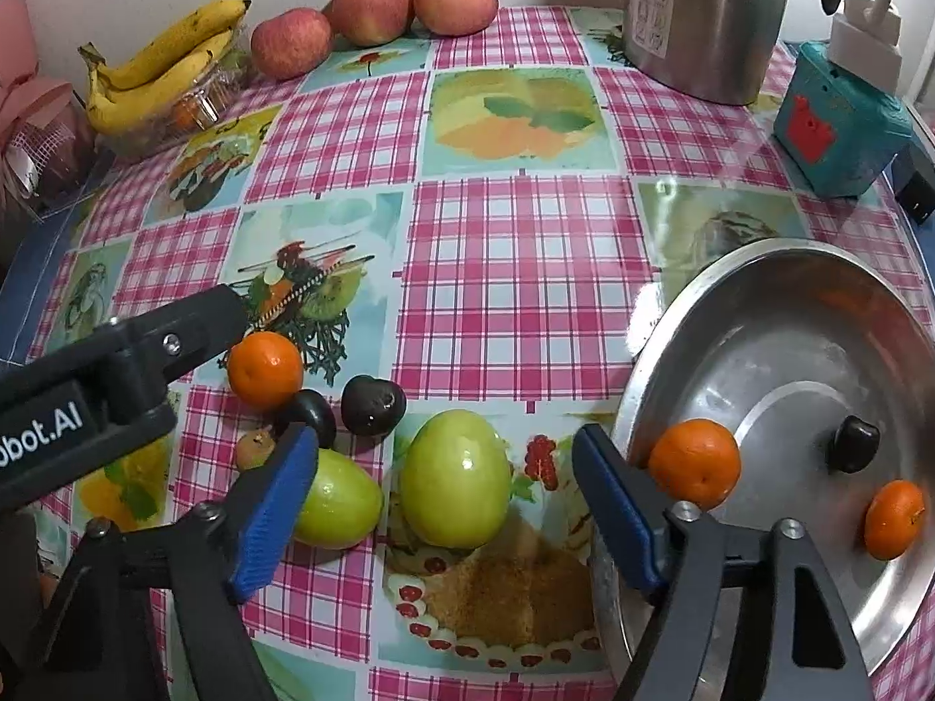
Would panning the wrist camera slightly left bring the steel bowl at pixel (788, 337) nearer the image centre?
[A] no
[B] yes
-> A
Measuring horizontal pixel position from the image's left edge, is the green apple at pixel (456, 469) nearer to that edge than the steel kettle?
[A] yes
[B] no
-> A
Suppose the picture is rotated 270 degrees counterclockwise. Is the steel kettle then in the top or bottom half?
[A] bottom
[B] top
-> A
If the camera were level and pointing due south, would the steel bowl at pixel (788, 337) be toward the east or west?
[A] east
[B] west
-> B
